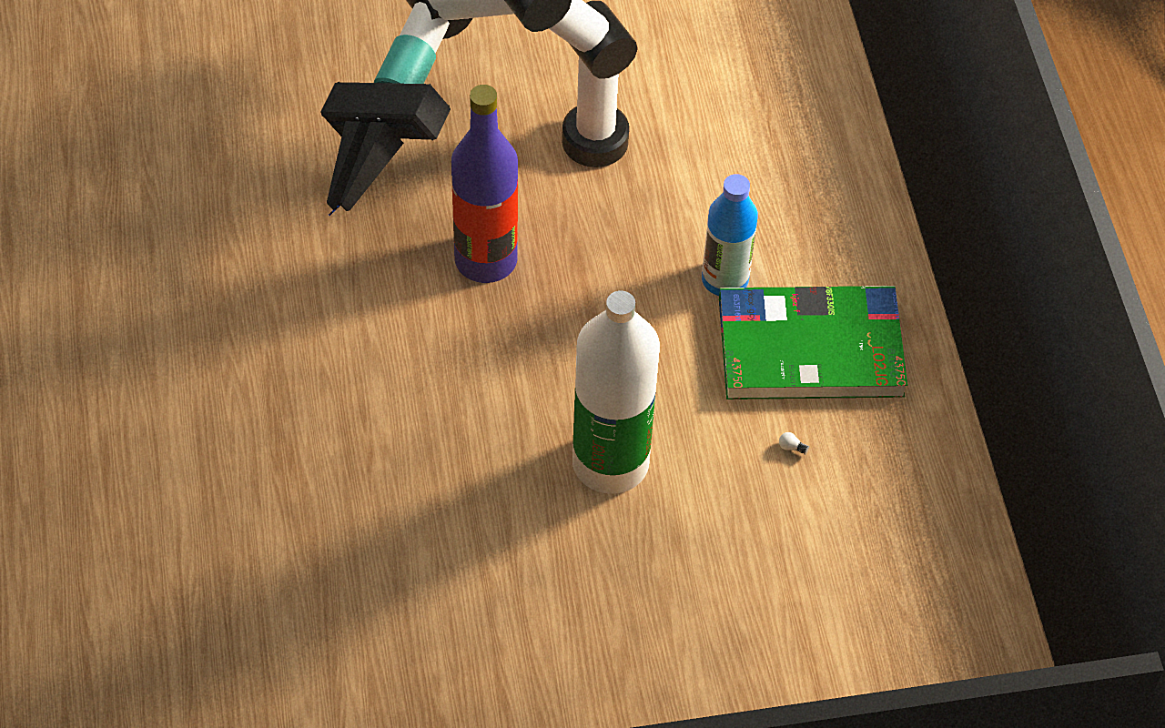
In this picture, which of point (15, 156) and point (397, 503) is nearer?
point (397, 503)

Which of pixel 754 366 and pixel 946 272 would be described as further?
pixel 946 272

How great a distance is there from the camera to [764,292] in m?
2.831

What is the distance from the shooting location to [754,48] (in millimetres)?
3078

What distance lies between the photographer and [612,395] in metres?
2.532

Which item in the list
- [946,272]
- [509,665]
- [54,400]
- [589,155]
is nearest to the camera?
[509,665]

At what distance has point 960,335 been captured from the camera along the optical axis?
10.736 feet

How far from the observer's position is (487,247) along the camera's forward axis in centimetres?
280.0

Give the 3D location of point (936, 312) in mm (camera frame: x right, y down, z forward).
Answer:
(422, -61, 2851)

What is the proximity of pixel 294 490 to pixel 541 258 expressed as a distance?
42.9 centimetres

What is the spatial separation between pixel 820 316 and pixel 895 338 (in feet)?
0.300

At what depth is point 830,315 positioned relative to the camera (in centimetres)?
281.5

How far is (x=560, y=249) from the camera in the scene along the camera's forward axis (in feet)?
9.482

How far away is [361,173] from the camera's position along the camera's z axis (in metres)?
2.798

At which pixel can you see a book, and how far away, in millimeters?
(812,342), 2792 millimeters

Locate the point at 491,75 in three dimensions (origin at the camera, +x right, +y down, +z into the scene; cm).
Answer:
(-11.7, -36.8, 304.3)

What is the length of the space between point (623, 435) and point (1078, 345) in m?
0.571

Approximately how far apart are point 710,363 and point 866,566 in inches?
12.45
